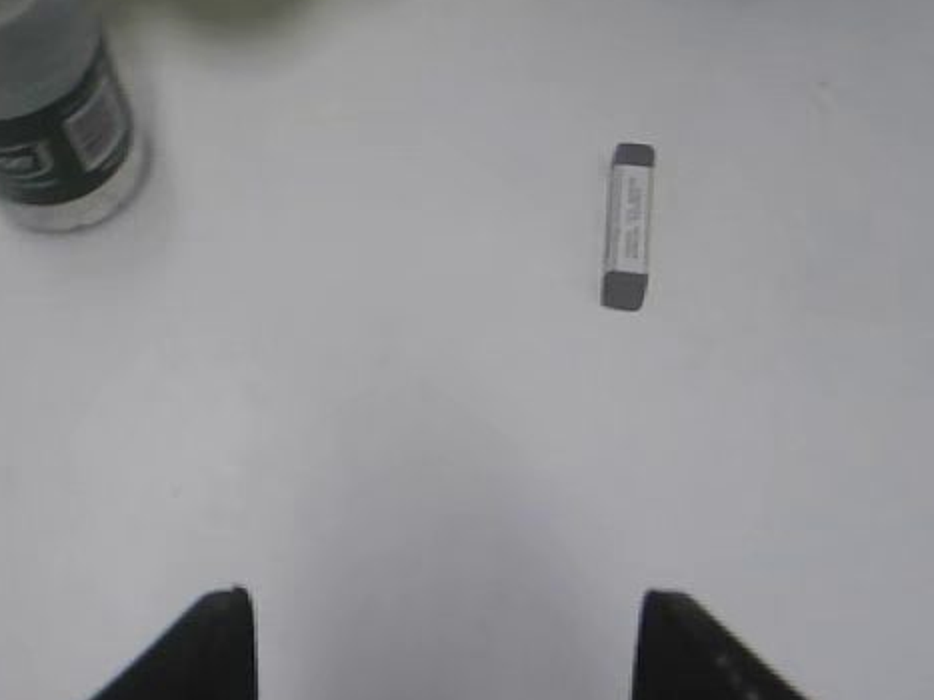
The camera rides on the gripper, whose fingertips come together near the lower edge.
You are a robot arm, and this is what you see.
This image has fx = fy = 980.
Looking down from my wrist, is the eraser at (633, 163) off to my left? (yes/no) No.
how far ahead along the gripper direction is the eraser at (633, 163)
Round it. Looks like 28 centimetres.
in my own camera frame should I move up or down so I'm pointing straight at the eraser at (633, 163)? It's up.
